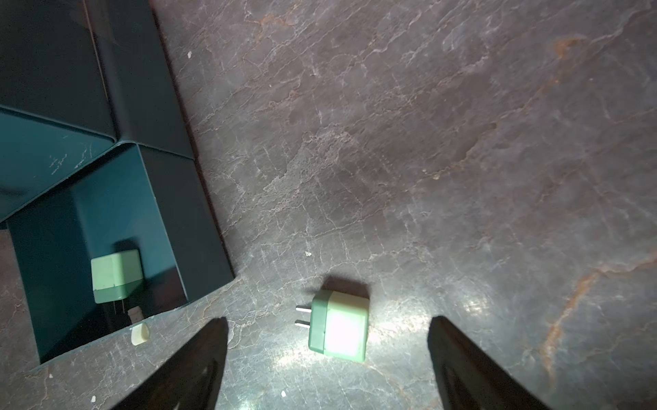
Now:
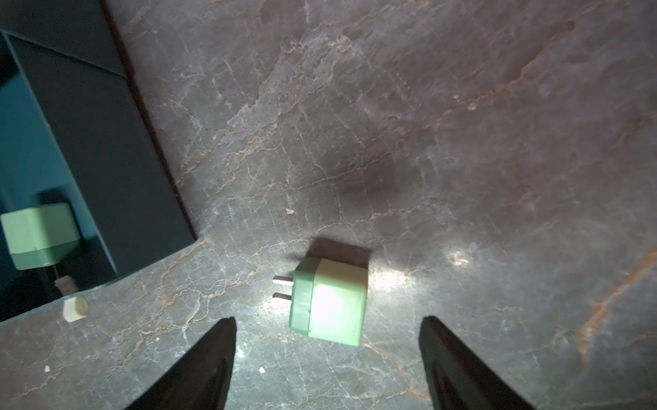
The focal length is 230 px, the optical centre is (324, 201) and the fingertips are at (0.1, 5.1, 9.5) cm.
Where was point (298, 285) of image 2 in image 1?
[315, 310]
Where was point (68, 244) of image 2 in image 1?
[135, 282]
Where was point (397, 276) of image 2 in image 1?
[392, 305]
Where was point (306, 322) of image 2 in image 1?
[322, 342]
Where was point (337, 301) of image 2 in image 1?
[345, 323]
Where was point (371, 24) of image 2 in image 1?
[363, 125]
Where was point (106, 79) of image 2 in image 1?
[184, 163]
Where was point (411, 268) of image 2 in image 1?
[403, 298]
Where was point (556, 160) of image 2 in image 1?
[500, 213]
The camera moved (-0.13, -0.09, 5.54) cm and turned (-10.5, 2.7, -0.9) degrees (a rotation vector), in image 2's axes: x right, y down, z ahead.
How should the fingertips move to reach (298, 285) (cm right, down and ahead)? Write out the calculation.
In image 1: (315, 310)
Lens distortion: small, but non-square pixels can throw off triangulation
Depth by eye ≈ 14.0 cm
Right of the camera ≈ -1.5 cm
Down from the camera ≈ 4.8 cm
Offset = (right, down, depth) − fingertips = (-1.5, 4.8, 14.0) − (0.1, 5.1, 9.5) = (-1.6, -0.3, 4.5) cm
Is that point where the fingertips would close? no
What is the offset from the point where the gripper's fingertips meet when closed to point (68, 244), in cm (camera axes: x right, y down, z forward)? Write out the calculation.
In image 1: (135, 282)
Lens distortion: small
With the camera's turn undone = (135, 282) rotated by (10.5, -2.7, 0.9) degrees = (124, 236)
Disparity in x = 124 − 68 = 56 px
Pixels from centre = 124 − 324 = -200 px
Depth = (focal length × move right − pixels from centre × move ahead) ÷ disparity = (230 × (-0.13) − (-200) × 5.54) ÷ 56 = (-29.9 − (-1108)) ÷ 56 = 1078.1 ÷ 56 = 19.3 cm
Right of the camera ≈ -21.5 cm
Down from the camera ≈ 3.4 cm
Offset = (right, down, depth) − fingertips = (-21.5, 3.4, 19.3) − (0.1, 5.1, 9.5) = (-21.6, -1.7, 9.8) cm
Is that point where the fingertips would close? no
